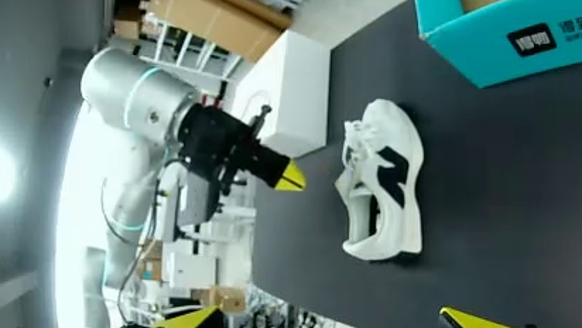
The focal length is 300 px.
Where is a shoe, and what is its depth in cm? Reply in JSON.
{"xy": [380, 187], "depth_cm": 44.5}
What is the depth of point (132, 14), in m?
3.228
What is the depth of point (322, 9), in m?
2.550
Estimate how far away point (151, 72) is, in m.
0.329
